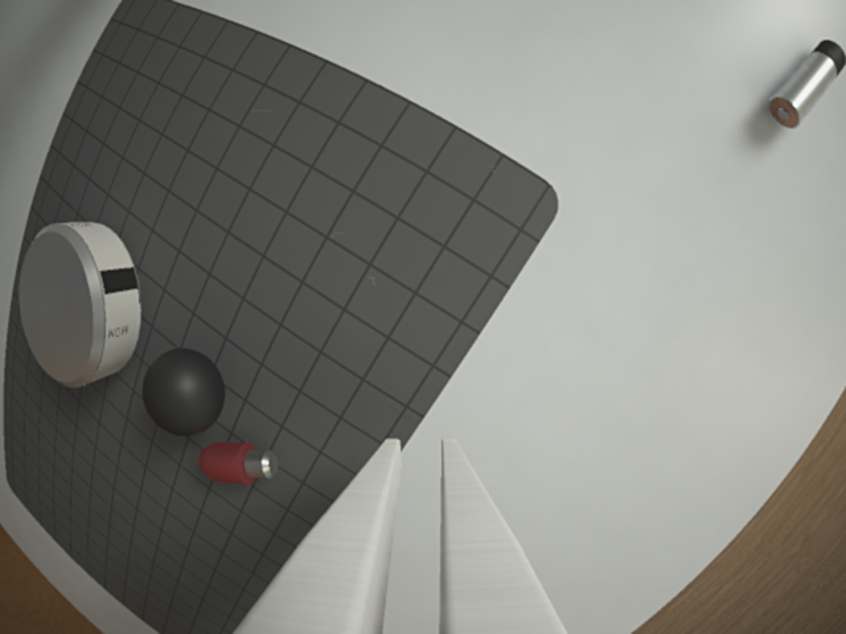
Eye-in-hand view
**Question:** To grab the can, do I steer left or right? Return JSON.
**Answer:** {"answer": "left"}

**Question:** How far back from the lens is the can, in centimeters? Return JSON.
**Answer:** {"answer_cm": 14.5}

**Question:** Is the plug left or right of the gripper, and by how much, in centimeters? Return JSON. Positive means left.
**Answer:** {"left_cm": 8.6}

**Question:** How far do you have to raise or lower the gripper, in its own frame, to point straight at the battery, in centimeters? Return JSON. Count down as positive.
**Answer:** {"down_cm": -15.7}

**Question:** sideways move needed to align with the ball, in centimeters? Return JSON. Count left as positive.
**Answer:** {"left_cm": 9.8}

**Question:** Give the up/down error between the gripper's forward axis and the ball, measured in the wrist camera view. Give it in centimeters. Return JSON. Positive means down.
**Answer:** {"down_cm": -2.0}

